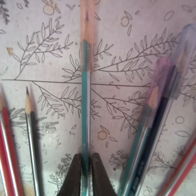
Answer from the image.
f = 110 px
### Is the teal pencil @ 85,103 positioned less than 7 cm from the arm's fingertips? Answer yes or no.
Yes

